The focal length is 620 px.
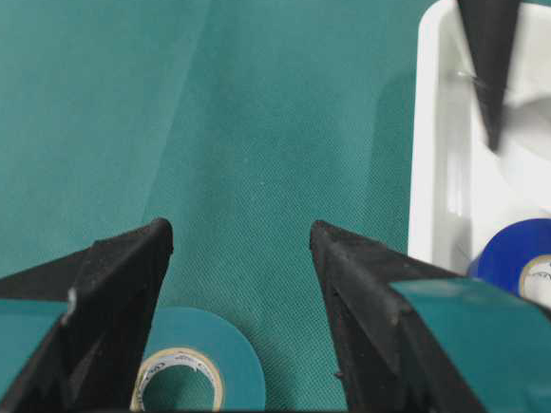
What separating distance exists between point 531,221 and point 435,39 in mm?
102

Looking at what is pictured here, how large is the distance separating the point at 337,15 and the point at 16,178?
20.7cm

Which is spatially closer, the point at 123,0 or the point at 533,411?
the point at 533,411

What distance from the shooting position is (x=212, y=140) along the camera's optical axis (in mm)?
325

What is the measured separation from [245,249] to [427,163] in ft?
0.305

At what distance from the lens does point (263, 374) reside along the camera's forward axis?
10.55 inches

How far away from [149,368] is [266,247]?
0.081 metres

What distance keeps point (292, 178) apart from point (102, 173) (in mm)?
97

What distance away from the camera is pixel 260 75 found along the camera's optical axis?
348 millimetres

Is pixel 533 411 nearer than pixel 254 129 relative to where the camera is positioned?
Yes

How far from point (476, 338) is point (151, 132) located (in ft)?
0.890

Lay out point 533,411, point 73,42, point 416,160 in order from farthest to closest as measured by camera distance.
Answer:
point 73,42, point 416,160, point 533,411

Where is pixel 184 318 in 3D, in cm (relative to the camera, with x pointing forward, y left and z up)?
(25.8, 3.8, -4.7)

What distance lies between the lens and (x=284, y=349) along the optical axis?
274 mm

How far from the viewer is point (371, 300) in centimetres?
9.4

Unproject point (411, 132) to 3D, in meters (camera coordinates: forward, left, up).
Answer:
(0.336, -0.074, 0.040)

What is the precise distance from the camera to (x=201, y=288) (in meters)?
0.285

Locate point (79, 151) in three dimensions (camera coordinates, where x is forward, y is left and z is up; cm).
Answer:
(31.6, 10.1, 2.8)

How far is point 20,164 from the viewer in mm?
310

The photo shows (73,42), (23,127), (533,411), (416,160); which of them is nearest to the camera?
(533,411)

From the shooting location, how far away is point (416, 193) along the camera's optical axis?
10.57 inches

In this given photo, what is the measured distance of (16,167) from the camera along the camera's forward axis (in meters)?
0.309

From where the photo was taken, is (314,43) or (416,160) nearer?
(416,160)
